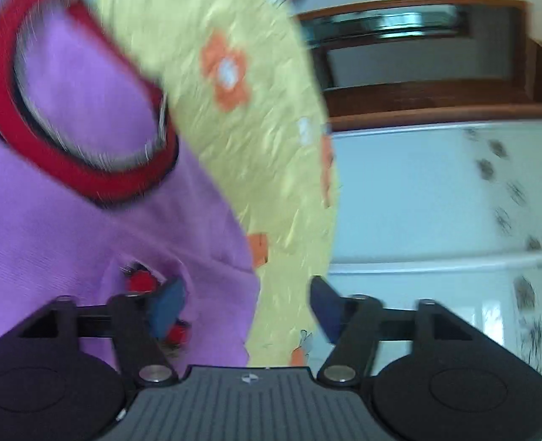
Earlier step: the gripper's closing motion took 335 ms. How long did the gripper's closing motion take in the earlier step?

The gripper's closing motion took 335 ms.

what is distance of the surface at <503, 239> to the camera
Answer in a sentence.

The surface at <503, 239> is at a depth of 808 mm.

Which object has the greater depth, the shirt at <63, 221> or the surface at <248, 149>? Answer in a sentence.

Between the shirt at <63, 221> and the surface at <248, 149>, the one lying at greater depth is the surface at <248, 149>.

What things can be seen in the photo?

There is a purple cloth item with dark red trim, a yellow cloth with orange patterns, some white surfaces with brown edges, and black gripper parts.

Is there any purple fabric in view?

Yes, there is purple fabric in view.

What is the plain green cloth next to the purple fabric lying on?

The cloth next to the purple fabric isn't plain green; it is yellow with orange patterns, and what it lies on isn't clear.

